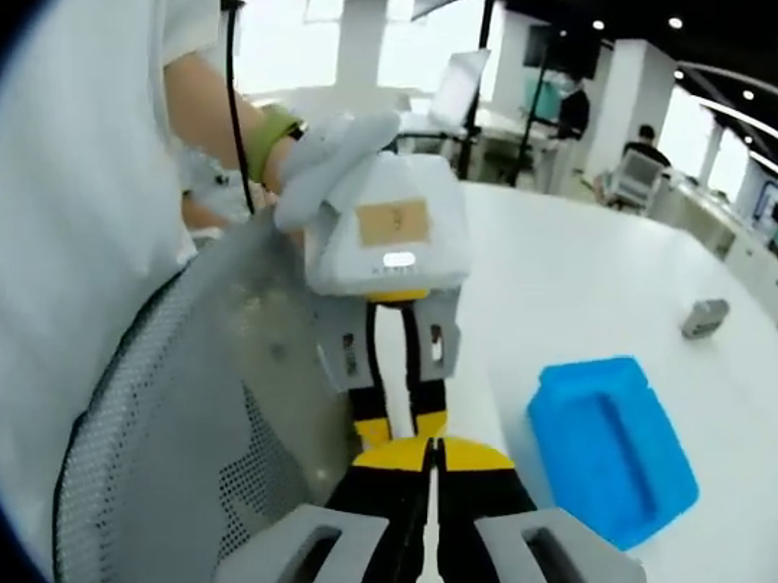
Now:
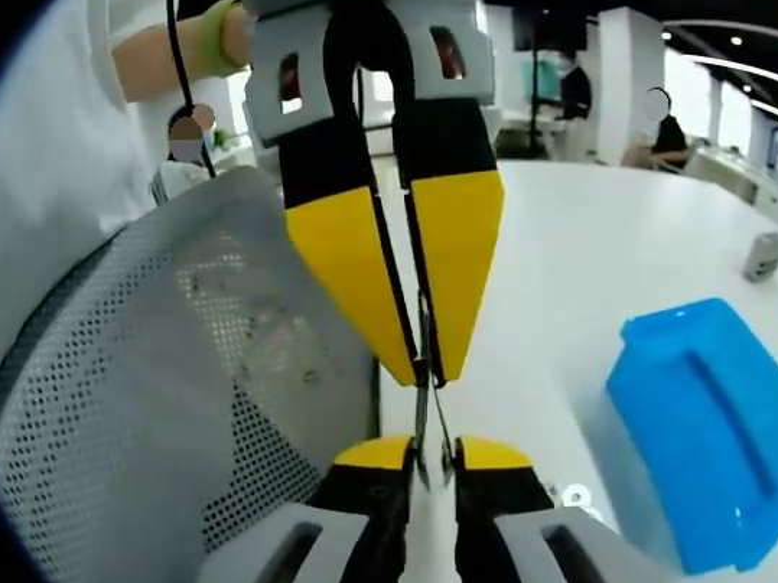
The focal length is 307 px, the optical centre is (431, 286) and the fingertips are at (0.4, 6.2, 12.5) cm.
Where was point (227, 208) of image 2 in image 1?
[262, 241]
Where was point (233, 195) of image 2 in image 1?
[266, 230]
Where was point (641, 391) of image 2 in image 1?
[553, 421]
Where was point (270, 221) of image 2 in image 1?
[293, 258]
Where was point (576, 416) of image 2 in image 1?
[503, 429]
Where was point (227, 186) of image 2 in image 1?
[261, 223]
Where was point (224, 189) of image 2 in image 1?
[259, 226]
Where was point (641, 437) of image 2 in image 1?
[546, 453]
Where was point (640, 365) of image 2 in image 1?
[549, 403]
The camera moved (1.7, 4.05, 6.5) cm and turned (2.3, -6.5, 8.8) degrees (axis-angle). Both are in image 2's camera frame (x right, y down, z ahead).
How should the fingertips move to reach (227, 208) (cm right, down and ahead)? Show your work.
Match in image 1: (262, 241)
Lens distortion: too large to triangulate
Estimated depth ≈ 14.4 cm
Right of the camera ≈ -11.7 cm
Down from the camera ≈ -4.5 cm
Offset = (right, down, depth) - fingertips = (-11.7, -4.5, 14.4) - (0.4, 6.2, 12.5) = (-12.1, -10.7, 1.9) cm
Between the fingers? no
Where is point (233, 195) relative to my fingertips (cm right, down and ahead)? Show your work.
Match in image 1: (266, 230)
Lens distortion: too large to triangulate
Estimated depth ≈ 14.9 cm
Right of the camera ≈ -11.8 cm
Down from the camera ≈ -5.5 cm
Offset = (right, down, depth) - fingertips = (-11.8, -5.5, 14.9) - (0.4, 6.2, 12.5) = (-12.2, -11.7, 2.4) cm
Between the fingers? no
